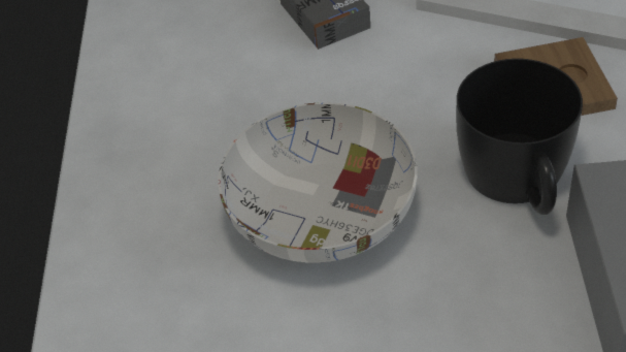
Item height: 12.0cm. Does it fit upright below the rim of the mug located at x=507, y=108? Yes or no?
no

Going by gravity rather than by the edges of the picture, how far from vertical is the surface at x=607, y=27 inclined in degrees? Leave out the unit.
90

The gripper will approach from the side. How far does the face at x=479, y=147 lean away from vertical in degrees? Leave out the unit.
1

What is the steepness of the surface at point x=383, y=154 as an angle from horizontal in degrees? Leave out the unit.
48

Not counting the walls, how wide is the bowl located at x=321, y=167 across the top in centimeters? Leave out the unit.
13.9

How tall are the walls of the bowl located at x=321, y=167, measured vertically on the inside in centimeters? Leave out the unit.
3.8

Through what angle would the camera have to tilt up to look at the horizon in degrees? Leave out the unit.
47

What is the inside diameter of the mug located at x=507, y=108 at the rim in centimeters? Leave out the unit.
8.5

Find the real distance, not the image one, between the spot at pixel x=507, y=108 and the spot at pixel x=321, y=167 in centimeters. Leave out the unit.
15.0

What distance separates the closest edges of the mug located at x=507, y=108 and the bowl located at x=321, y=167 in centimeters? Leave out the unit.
3.5

